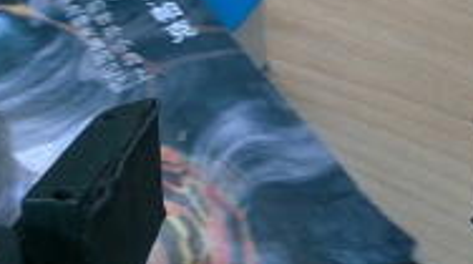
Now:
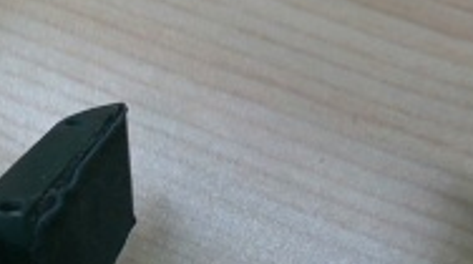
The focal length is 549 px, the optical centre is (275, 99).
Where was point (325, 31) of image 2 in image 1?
out of view
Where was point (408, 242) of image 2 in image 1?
out of view
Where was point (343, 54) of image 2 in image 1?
out of view
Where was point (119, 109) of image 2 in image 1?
on the gripper
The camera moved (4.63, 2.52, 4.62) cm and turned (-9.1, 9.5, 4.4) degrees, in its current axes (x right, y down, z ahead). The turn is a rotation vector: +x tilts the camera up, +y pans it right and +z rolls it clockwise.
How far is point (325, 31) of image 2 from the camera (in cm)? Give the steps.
Match in image 1: out of view, so can't triangulate
Depth by eye ≈ 13.2 cm
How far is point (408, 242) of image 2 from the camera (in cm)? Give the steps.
Match in image 1: out of view, so can't triangulate
Depth by eye ≈ 10.9 cm
